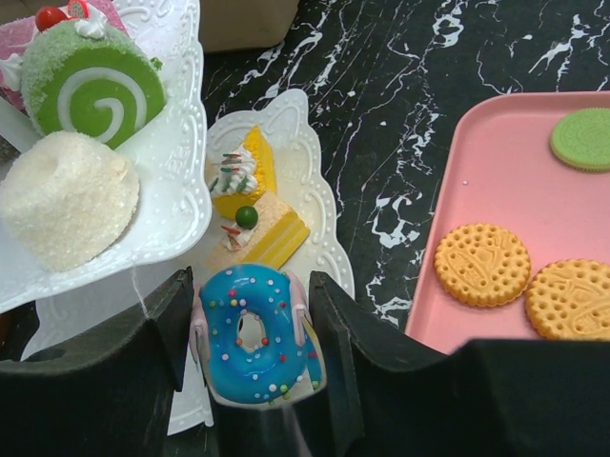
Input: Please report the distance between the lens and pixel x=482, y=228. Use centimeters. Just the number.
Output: 24.1
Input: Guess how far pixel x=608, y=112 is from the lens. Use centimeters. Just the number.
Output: 26.0
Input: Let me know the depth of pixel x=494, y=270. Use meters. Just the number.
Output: 0.227
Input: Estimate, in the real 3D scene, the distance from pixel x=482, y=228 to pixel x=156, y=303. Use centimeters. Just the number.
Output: 19.4
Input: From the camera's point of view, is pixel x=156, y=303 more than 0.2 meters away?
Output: No
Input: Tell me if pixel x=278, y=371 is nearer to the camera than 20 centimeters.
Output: Yes
